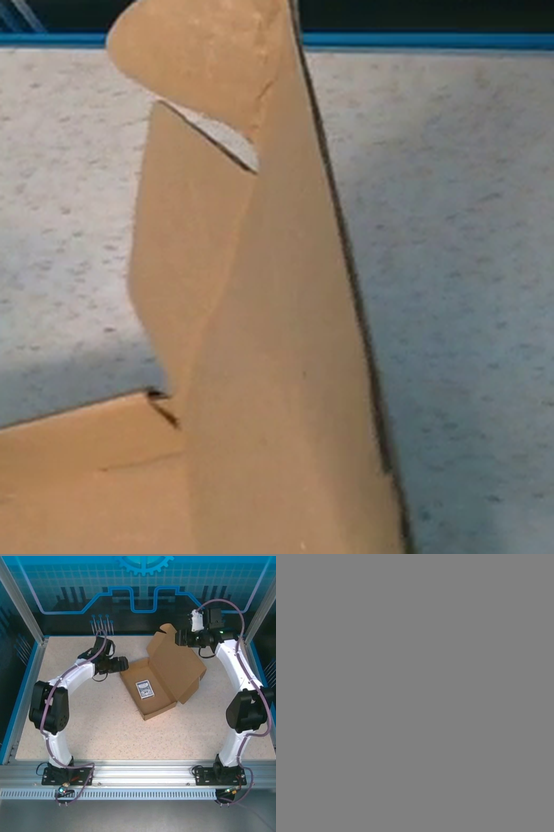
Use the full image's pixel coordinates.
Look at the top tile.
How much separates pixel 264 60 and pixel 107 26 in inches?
14.63

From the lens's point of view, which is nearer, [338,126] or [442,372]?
[442,372]

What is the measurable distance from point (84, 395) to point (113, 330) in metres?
0.036

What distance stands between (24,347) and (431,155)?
22.5 centimetres

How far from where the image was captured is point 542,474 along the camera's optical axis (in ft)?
1.066

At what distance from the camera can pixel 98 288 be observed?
426mm

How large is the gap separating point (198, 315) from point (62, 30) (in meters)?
0.327

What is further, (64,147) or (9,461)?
(64,147)

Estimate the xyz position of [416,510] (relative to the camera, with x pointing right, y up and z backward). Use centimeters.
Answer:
(5.7, -9.5, -33.4)

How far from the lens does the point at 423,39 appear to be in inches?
17.03

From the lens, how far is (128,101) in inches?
18.54

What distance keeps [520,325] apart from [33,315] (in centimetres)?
24.4

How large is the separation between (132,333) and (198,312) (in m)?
0.152

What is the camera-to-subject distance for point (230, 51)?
0.173 m

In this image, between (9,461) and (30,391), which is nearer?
(9,461)

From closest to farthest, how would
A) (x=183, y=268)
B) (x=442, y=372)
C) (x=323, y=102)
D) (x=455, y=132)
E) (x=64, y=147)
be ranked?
(x=183, y=268) → (x=442, y=372) → (x=455, y=132) → (x=323, y=102) → (x=64, y=147)

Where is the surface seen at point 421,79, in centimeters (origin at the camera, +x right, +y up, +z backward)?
(6.9, 9.4, -41.6)

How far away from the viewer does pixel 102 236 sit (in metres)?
0.439

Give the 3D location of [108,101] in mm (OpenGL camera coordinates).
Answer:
(-95, 99, -476)

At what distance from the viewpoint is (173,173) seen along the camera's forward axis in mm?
245

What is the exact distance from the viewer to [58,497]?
0.384m

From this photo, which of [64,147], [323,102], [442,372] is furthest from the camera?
[64,147]

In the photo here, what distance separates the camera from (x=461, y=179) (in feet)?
1.274
